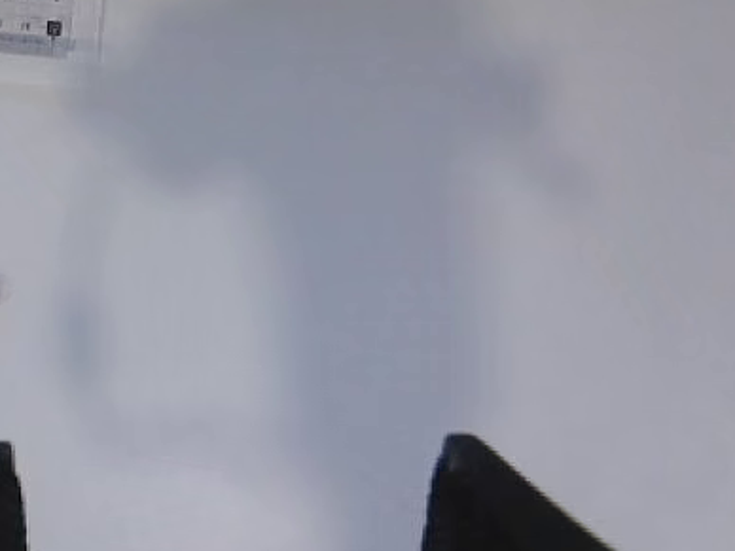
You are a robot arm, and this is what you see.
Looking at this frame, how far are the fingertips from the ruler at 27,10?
26.4 centimetres
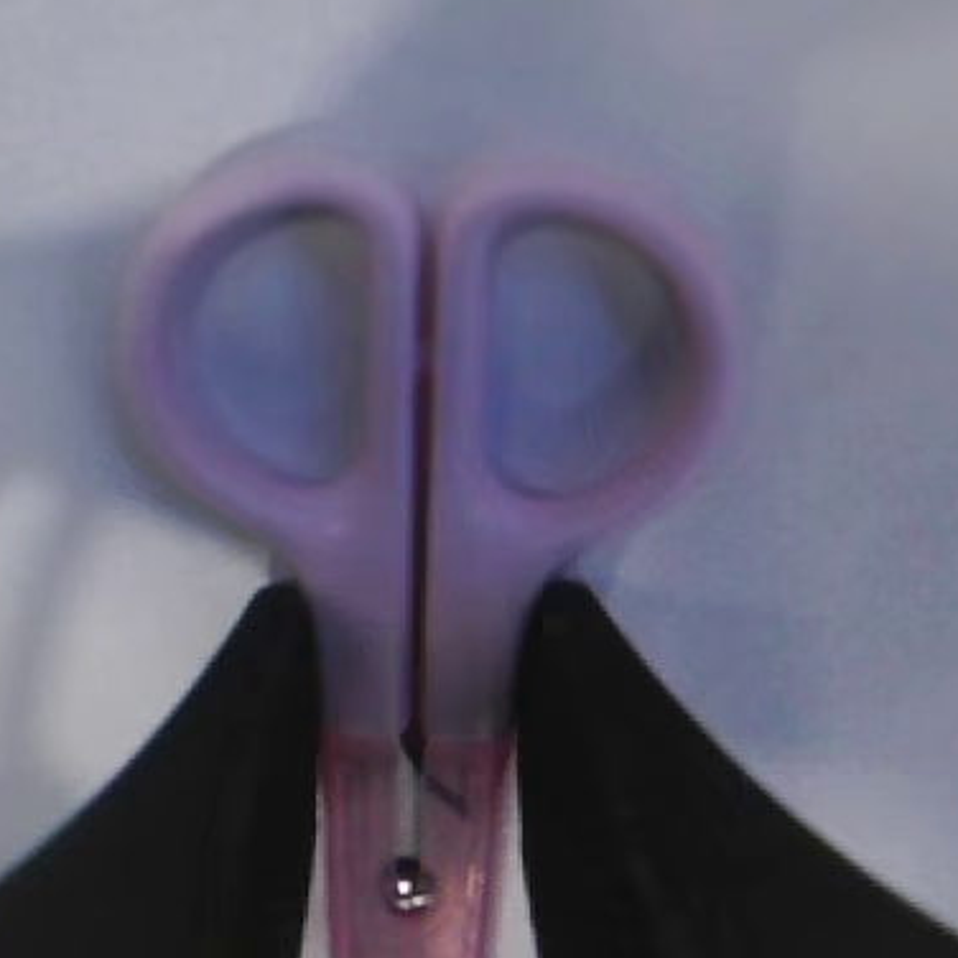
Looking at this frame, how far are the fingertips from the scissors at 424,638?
0.5 centimetres
